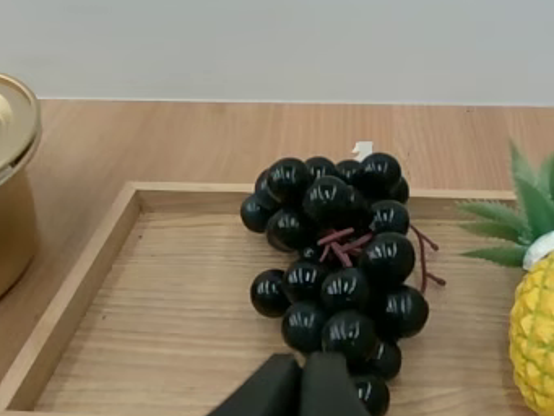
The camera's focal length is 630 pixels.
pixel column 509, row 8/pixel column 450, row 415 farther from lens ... Pixel column 509, row 8
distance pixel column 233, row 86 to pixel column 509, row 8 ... 21.1 cm
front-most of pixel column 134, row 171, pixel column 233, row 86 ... Pixel column 134, row 171
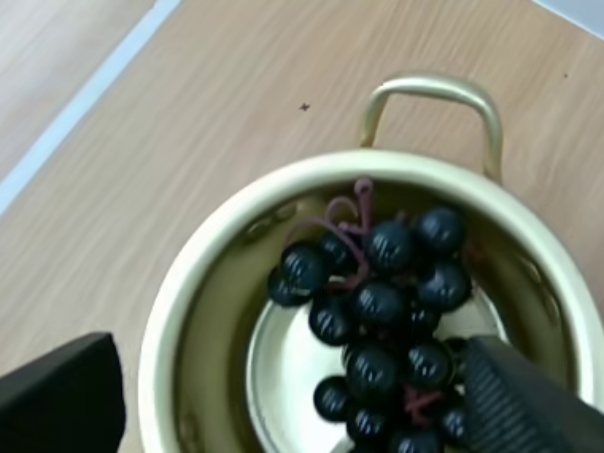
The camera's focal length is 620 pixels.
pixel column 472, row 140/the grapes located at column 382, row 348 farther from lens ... Pixel column 472, row 140
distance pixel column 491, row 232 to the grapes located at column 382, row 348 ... 5.9 cm
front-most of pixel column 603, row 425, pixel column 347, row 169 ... Pixel column 603, row 425
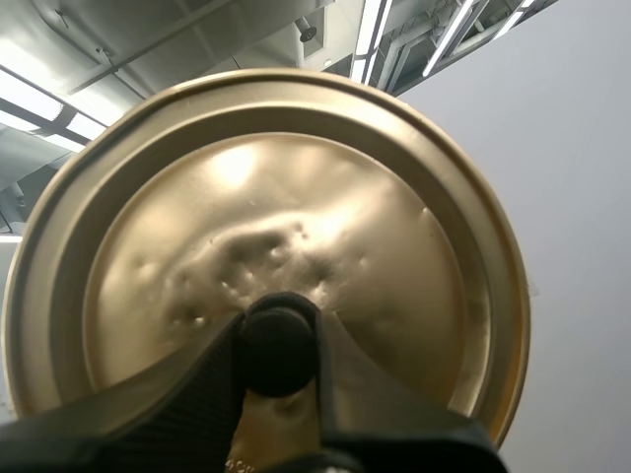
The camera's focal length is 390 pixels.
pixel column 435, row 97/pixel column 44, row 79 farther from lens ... Pixel column 44, row 79
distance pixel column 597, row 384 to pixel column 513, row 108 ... 40.0 cm
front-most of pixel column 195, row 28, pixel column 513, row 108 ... Pixel column 513, row 108
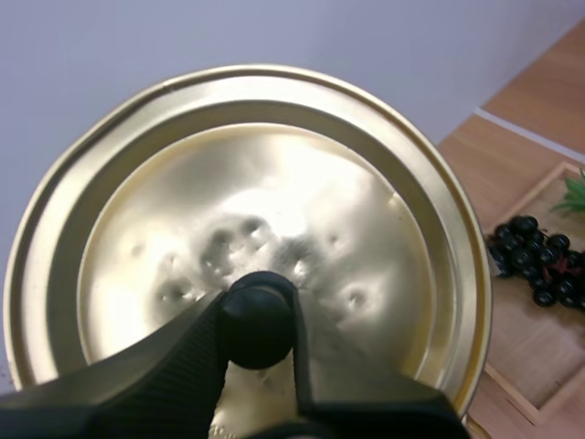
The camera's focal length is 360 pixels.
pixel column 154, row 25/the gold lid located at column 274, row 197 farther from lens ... Pixel column 154, row 25
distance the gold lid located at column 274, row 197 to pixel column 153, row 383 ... 8.9 cm
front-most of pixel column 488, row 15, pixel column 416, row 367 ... Pixel column 416, row 367
